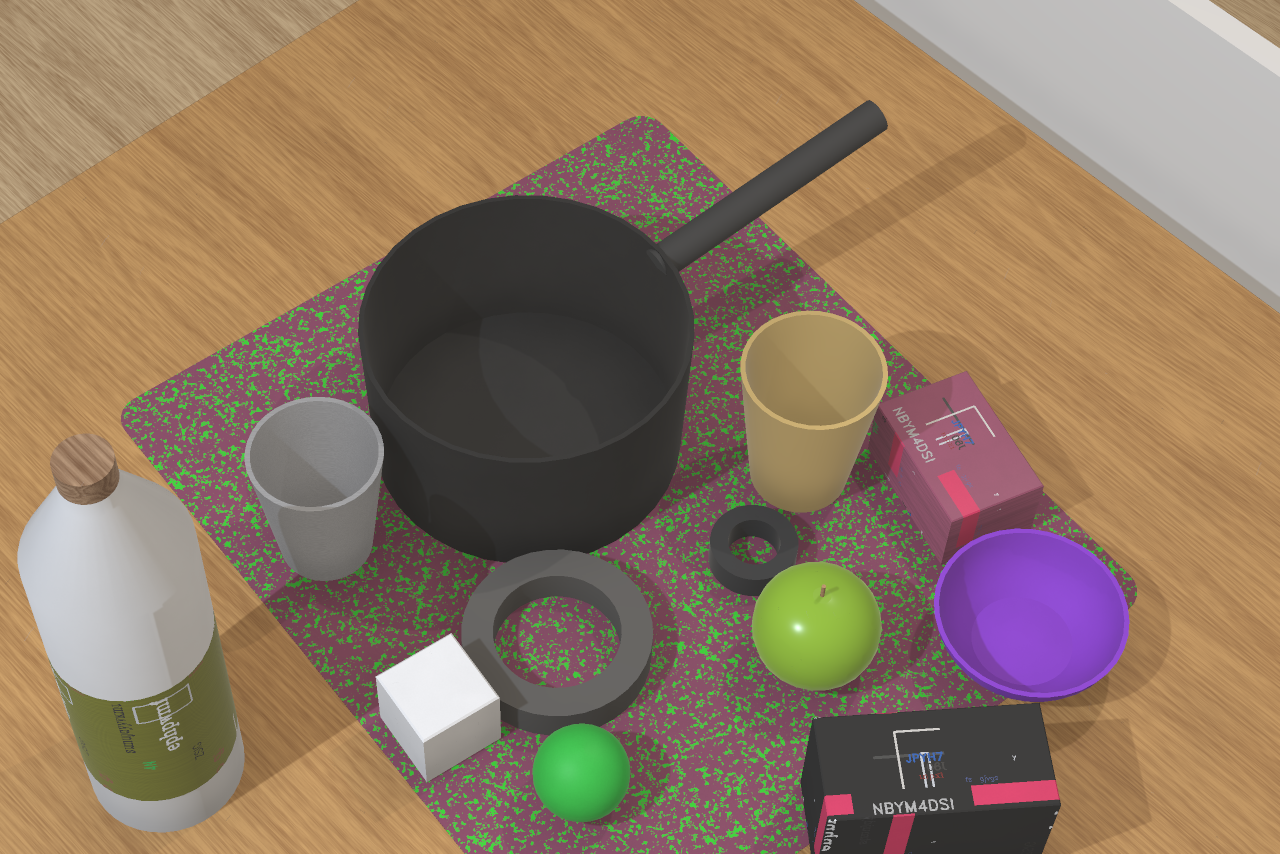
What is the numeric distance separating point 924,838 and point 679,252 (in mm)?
386

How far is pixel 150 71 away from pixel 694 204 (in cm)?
113.9

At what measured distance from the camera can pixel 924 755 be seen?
4.312 feet

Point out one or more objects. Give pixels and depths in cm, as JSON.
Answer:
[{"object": "box", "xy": [953, 464], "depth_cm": 146.2}]

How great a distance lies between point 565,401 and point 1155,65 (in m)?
0.459

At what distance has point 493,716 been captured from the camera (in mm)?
1373

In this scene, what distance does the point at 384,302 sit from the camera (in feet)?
4.839

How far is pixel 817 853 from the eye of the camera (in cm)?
133.8

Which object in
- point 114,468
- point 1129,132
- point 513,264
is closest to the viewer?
point 114,468

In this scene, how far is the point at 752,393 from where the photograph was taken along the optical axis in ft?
4.639

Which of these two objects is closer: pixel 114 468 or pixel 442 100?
pixel 114 468

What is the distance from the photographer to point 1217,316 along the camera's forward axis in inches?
62.89

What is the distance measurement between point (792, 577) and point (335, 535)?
268 millimetres

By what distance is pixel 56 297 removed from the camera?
157.6 cm

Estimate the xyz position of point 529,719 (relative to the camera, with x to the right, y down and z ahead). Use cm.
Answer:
(-6.4, 16.9, 139.1)

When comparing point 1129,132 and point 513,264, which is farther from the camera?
point 1129,132

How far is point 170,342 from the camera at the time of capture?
1558mm

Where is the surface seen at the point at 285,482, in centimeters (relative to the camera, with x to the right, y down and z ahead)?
(-21.4, 3.4, 145.3)
